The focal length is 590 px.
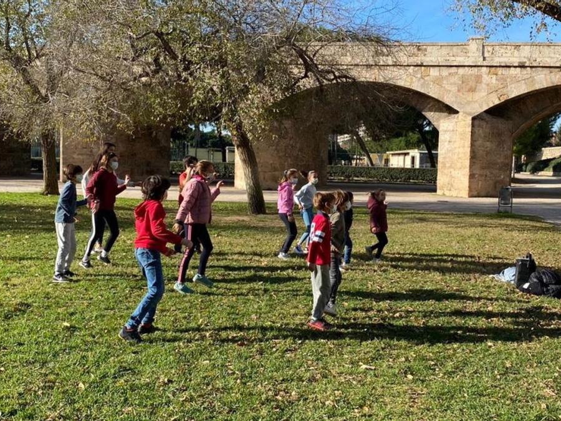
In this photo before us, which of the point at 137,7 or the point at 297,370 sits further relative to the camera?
the point at 137,7

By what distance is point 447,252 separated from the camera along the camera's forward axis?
9660mm

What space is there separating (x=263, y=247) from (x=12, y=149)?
30.0 metres

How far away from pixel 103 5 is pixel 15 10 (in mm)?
5189

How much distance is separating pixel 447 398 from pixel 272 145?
2141cm

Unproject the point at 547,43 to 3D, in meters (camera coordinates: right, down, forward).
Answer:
(9.92, -6.21, 21.58)

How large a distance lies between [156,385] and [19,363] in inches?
42.5

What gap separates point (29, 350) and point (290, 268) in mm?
4012

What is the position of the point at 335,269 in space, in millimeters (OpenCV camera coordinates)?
(540, 572, 5752)

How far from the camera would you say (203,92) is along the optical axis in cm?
1211

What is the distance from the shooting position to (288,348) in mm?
4724

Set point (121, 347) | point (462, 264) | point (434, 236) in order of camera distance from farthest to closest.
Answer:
point (434, 236), point (462, 264), point (121, 347)

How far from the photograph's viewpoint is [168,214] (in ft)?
47.4

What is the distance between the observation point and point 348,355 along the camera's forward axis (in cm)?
457

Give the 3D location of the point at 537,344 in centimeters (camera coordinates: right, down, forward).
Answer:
(215, 112, 485)

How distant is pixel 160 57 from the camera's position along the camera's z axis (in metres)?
13.0

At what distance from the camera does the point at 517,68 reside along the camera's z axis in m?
21.8

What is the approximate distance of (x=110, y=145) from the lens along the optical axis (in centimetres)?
765

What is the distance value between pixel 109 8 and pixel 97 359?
9.47m

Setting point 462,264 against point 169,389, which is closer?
point 169,389

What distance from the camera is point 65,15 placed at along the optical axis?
12659mm

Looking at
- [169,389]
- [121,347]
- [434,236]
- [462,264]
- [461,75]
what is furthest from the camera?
[461,75]
